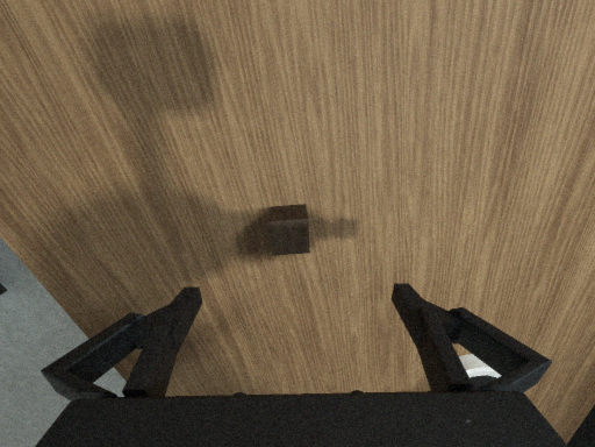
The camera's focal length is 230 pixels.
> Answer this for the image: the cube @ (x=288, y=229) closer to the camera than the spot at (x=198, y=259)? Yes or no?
Yes
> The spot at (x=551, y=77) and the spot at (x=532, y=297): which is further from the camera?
As for the spot at (x=551, y=77) and the spot at (x=532, y=297), the farther away is the spot at (x=532, y=297).
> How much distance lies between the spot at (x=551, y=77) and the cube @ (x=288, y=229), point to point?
Measured point to point, the spot at (x=551, y=77) and the cube @ (x=288, y=229) are 8.5 inches apart.
